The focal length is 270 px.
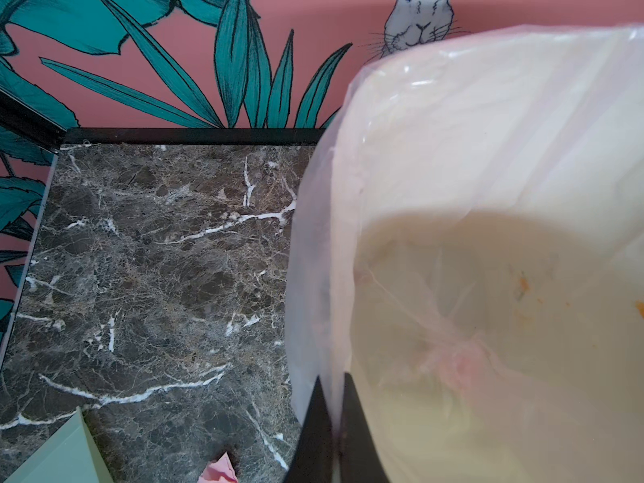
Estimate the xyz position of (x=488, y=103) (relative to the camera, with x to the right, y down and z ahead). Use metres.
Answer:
(0.081, -0.062, 0.126)

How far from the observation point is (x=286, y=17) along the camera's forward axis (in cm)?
26.1

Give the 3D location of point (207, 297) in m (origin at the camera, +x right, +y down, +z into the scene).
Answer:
(-0.146, 0.066, 0.358)

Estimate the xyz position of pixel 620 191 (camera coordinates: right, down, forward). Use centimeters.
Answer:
(18.3, -2.8, 15.7)

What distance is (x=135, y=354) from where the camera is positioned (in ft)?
1.151

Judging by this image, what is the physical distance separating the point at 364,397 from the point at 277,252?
0.647 feet

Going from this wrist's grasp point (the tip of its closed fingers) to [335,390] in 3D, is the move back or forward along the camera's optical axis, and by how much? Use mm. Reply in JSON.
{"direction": "back", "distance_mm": 19}

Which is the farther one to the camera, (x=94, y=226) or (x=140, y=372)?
(x=94, y=226)

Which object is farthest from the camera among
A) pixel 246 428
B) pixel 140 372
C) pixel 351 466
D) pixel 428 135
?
pixel 140 372

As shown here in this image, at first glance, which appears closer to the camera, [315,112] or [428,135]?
[428,135]

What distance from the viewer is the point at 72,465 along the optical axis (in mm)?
328

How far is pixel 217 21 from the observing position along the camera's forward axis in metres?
0.269

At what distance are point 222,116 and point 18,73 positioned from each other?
234mm

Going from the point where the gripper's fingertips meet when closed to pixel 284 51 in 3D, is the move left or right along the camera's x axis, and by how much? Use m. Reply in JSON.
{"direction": "left", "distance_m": 0.045}

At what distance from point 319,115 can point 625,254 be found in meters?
0.348

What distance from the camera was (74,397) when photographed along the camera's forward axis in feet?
1.137

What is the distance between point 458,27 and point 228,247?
13.85 inches

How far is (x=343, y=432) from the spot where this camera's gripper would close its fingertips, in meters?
0.024

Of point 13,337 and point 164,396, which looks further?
point 13,337

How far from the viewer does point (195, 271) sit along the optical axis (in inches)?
14.40

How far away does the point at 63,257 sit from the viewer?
1.261 feet

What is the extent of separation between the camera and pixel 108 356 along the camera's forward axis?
0.353 m

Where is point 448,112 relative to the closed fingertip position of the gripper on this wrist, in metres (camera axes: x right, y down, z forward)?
(0.057, -0.106, 0.030)

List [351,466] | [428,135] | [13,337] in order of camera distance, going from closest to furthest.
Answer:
[351,466] < [428,135] < [13,337]

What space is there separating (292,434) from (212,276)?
0.660 feet

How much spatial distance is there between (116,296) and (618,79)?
1.623 feet

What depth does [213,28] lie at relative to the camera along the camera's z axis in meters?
0.275
